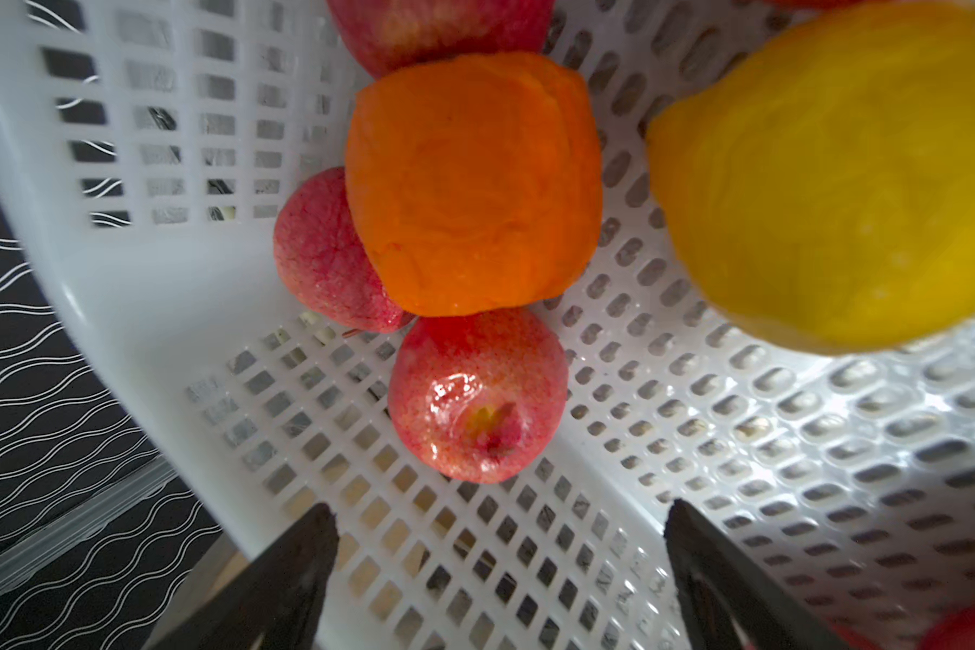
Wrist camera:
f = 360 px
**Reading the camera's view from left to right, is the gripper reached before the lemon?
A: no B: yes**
B

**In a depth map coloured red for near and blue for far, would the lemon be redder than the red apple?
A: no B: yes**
B

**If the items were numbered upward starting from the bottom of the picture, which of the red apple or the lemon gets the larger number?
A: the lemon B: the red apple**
A

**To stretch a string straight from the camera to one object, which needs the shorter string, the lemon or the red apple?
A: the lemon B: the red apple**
A

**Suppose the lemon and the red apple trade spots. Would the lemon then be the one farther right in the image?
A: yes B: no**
B

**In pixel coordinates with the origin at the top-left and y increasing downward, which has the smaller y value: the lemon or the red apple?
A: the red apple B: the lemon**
B

